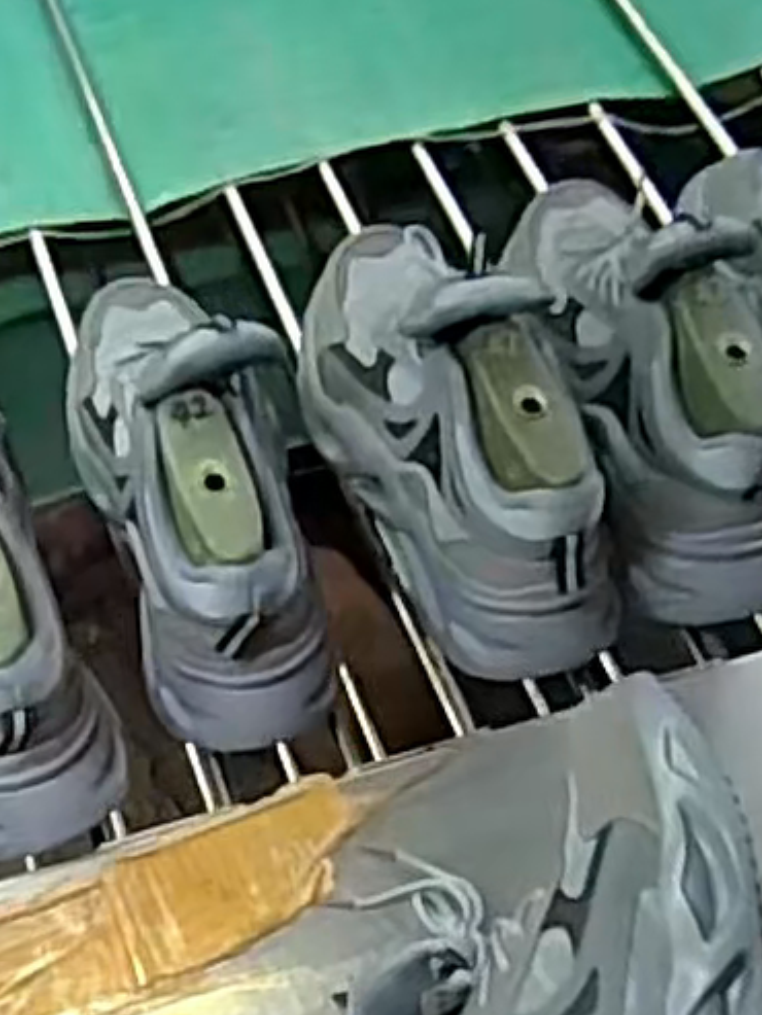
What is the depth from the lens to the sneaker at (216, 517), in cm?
76.4
